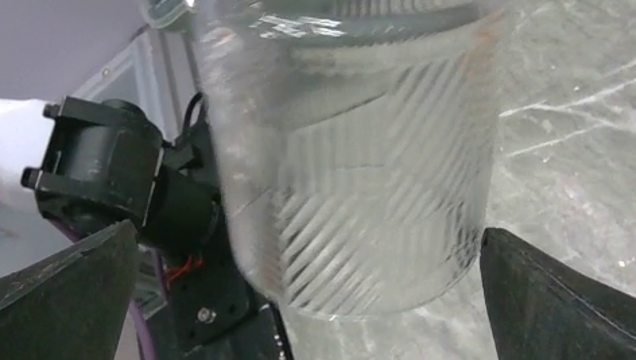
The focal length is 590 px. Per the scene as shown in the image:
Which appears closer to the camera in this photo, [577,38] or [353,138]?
[353,138]

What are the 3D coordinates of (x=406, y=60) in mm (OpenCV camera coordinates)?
(15, -21, 101)

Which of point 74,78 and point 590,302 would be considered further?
point 74,78

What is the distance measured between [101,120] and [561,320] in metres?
0.34

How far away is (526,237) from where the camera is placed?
33.7 centimetres

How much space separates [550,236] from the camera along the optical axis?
32.9 centimetres

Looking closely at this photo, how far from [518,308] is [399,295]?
0.03m

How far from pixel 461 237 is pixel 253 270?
0.158 feet

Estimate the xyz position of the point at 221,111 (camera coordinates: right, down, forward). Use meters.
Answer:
(-0.019, -0.014, 0.119)

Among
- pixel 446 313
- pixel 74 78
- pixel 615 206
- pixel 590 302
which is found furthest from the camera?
pixel 74 78

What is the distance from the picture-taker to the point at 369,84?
10.3 centimetres

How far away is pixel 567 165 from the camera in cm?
34.0

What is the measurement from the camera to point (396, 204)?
116 mm

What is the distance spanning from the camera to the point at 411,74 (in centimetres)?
10.3

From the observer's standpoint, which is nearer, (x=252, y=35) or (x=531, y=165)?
(x=252, y=35)

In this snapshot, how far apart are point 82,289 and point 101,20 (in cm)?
60.2

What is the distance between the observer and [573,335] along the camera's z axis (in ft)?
0.30

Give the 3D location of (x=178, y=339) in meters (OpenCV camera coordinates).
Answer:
(-0.106, 0.120, 0.449)

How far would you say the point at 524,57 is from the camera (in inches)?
15.12

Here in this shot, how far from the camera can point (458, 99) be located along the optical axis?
0.11 meters

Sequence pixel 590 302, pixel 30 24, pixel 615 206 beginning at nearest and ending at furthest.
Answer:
pixel 590 302, pixel 615 206, pixel 30 24

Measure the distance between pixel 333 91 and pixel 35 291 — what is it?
62 millimetres

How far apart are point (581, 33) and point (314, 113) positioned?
1.056 feet
